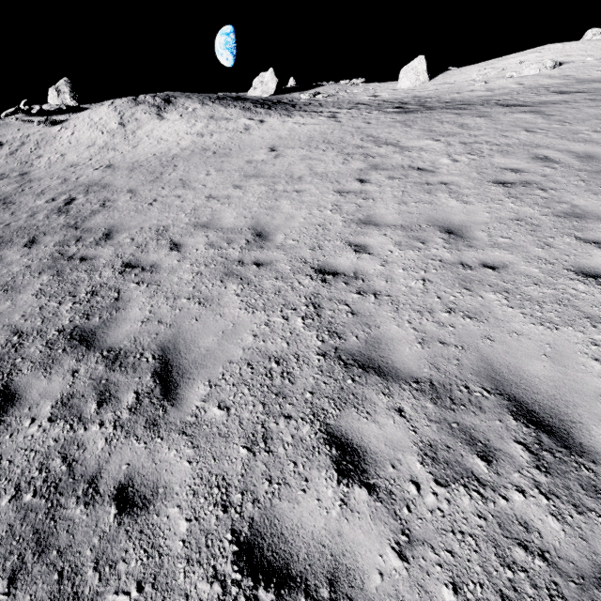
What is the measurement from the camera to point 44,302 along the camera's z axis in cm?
539

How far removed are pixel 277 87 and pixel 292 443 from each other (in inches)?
1464

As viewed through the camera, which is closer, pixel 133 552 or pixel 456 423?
pixel 133 552

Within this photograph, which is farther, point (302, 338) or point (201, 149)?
point (201, 149)

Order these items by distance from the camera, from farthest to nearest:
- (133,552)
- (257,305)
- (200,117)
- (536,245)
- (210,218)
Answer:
(200,117) → (210,218) → (536,245) → (257,305) → (133,552)

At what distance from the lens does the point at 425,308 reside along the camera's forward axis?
4438mm

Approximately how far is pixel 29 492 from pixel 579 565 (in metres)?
4.55

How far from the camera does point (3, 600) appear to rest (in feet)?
7.22

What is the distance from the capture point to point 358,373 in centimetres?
361

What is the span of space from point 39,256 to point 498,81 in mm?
28797

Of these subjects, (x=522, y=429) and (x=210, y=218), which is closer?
(x=522, y=429)

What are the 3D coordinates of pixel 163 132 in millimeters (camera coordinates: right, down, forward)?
(-8888, -10903, 19547)

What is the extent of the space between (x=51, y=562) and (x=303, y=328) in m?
3.27

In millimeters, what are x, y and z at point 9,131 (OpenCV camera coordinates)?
(-19419, -11263, 20078)

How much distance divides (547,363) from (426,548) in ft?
8.27

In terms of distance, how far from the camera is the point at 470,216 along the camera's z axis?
657 cm

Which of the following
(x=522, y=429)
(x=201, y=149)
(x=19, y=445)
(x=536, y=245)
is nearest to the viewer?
(x=522, y=429)

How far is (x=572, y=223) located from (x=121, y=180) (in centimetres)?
1449

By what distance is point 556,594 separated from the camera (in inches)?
79.5

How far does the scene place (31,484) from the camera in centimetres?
286

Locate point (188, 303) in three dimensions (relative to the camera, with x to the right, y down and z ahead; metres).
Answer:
(-1.88, 0.06, 5.04)

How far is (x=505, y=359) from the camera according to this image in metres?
3.58

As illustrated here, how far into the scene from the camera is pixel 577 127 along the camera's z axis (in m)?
10.6
